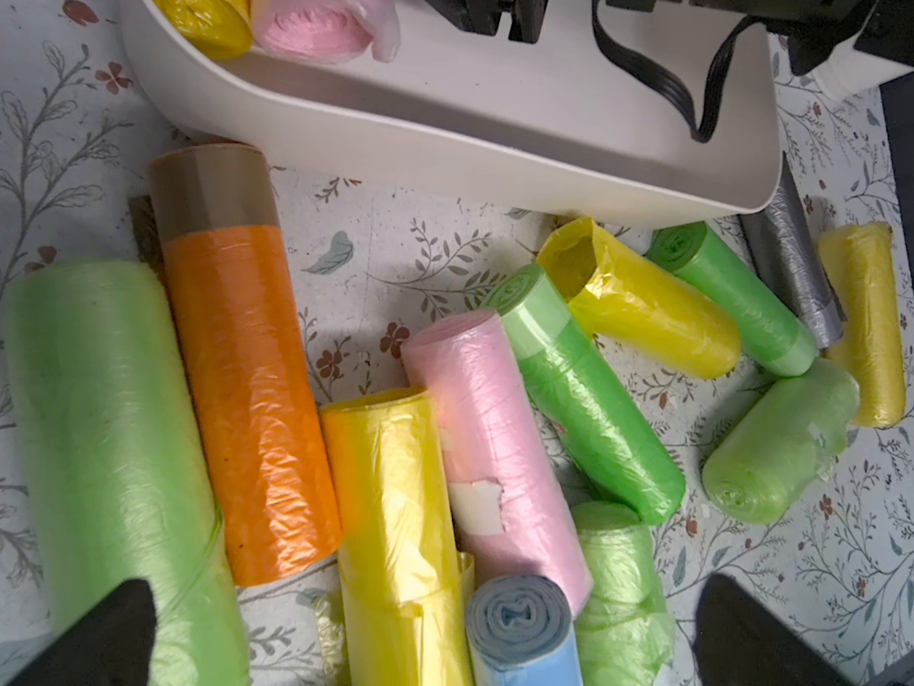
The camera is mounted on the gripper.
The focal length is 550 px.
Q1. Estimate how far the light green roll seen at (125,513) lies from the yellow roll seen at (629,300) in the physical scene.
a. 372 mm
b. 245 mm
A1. b.

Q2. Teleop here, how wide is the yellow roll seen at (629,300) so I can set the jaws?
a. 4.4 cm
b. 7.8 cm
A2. a.

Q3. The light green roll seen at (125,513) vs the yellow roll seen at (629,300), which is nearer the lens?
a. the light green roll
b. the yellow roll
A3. a.

